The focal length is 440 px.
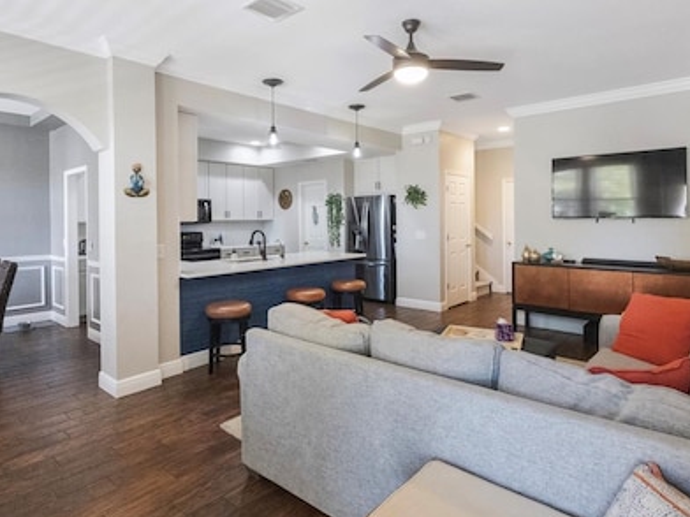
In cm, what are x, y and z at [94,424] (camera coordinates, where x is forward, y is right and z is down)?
(308, -173, 112)

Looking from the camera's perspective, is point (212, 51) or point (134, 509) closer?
point (134, 509)

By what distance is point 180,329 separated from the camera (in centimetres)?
414

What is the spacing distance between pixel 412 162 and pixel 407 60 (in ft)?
12.9

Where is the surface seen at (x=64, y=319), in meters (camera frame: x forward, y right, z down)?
(5.76, -3.70, 0.77)

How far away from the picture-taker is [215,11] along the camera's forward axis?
9.12ft

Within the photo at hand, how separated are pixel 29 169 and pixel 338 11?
5263 mm

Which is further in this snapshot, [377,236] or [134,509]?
[377,236]

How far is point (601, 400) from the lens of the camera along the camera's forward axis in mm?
1569

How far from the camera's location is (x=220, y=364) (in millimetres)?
4301

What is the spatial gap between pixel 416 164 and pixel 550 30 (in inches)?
138

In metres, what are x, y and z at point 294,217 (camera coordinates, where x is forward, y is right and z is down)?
(8.51, -0.99, -0.84)

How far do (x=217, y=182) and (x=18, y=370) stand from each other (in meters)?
4.28

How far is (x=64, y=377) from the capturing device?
3.96 m

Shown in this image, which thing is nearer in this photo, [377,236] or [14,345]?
[14,345]

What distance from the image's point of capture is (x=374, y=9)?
2792 mm

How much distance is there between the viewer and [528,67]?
4011 mm

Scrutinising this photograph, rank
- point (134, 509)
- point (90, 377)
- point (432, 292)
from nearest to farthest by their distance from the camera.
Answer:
point (134, 509)
point (90, 377)
point (432, 292)

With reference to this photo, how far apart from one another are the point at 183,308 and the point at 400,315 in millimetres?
3181

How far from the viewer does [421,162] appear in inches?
261

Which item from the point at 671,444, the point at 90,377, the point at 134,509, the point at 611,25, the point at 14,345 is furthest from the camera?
the point at 14,345

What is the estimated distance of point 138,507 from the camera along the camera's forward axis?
88.6 inches

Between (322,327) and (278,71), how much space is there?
9.05 feet
